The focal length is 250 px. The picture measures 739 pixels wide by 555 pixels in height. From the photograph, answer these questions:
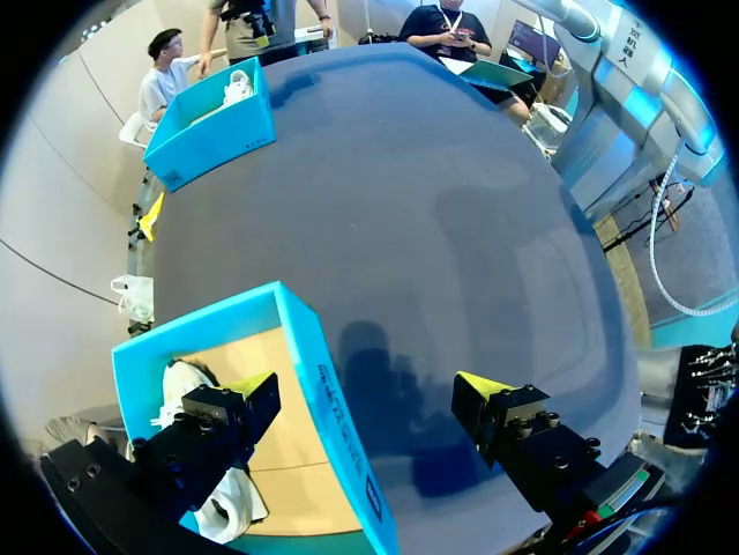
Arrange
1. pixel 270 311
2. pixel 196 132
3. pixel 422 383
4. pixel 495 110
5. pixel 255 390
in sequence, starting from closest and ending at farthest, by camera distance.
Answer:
pixel 255 390 < pixel 270 311 < pixel 422 383 < pixel 196 132 < pixel 495 110

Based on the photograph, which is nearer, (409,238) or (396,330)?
(396,330)

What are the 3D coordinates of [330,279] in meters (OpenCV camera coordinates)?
(-0.055, -0.005, 0.361)

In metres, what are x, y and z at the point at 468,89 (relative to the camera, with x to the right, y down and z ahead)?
(0.325, -0.622, 0.554)

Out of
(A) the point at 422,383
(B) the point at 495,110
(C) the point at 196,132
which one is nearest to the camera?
(A) the point at 422,383

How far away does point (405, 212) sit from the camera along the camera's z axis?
15.57 inches

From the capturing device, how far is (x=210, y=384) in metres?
0.281

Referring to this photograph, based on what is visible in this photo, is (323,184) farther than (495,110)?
No

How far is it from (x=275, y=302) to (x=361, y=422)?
20.1 cm

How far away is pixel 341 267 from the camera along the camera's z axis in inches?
14.41

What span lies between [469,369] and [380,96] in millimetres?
670

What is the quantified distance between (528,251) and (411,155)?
292 mm

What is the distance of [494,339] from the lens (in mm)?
328

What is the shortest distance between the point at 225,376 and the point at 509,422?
0.377 metres

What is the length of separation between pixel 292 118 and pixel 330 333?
0.528m

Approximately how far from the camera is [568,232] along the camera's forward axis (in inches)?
15.20

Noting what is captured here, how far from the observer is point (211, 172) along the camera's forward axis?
0.448 metres

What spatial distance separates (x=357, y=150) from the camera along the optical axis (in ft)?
1.460

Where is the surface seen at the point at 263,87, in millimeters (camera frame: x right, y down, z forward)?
(-266, -501, 434)

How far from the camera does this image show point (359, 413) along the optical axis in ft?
0.986

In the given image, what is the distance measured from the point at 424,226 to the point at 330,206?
161 mm

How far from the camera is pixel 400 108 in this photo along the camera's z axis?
1.639 feet

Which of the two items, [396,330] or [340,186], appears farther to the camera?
[340,186]
